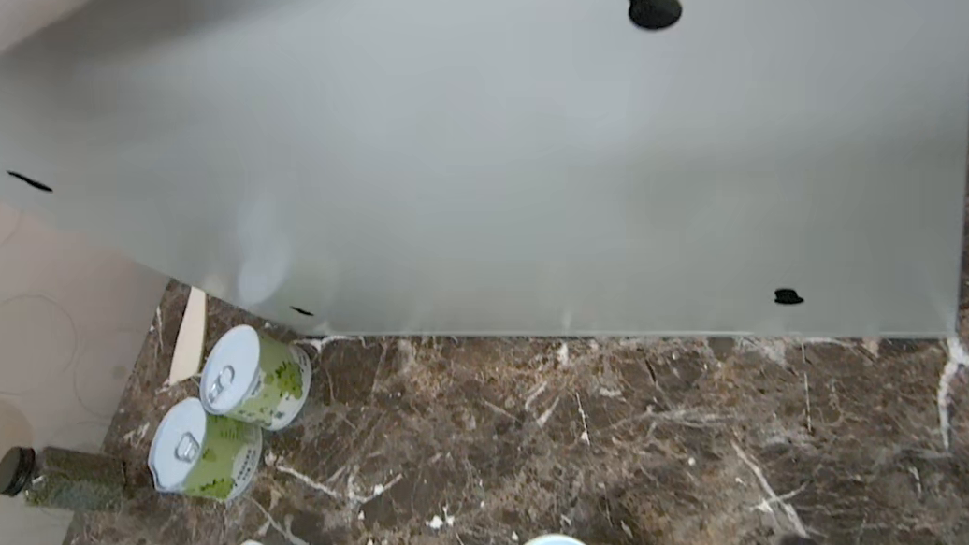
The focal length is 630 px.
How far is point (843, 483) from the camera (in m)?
0.340
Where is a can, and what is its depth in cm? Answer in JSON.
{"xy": [203, 459], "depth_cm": 53.9}
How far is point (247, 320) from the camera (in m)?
0.680
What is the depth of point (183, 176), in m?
0.325
